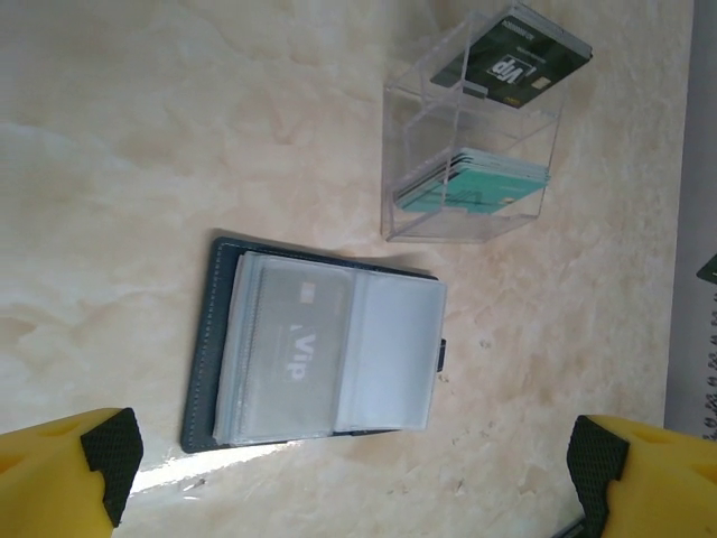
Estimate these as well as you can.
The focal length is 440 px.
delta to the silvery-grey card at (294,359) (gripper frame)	left 3 cm, then down 7 cm, then forward 12 cm
